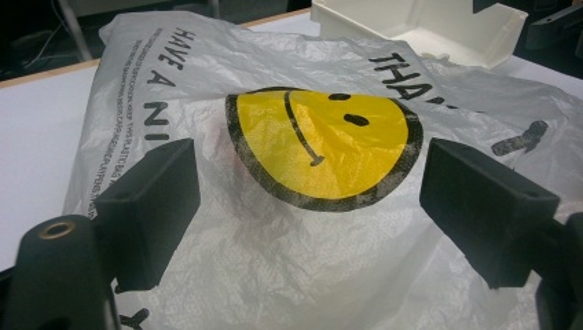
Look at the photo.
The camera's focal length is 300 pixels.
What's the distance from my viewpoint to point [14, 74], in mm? Roughly 1389 millimeters from the viewpoint.
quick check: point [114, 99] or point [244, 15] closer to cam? Point [114, 99] sits closer.
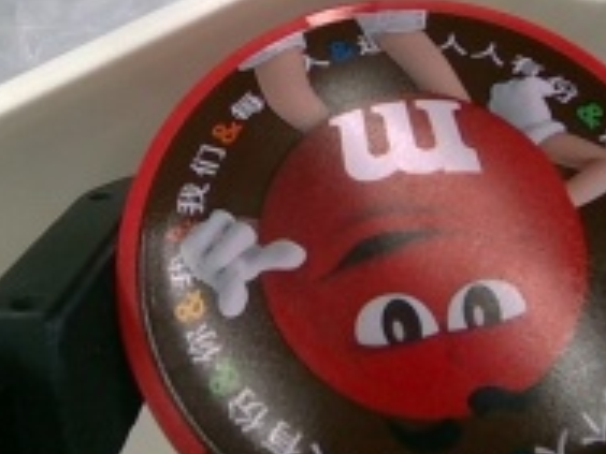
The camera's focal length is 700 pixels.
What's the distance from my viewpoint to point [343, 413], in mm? Roughly 60 millimeters from the viewpoint.
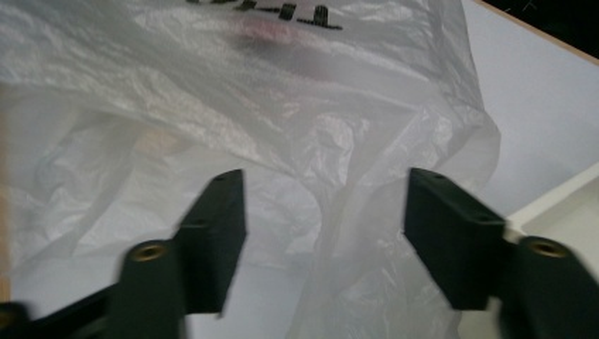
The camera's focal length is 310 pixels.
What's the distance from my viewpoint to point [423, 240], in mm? Roughly 89 millimeters from the viewpoint.
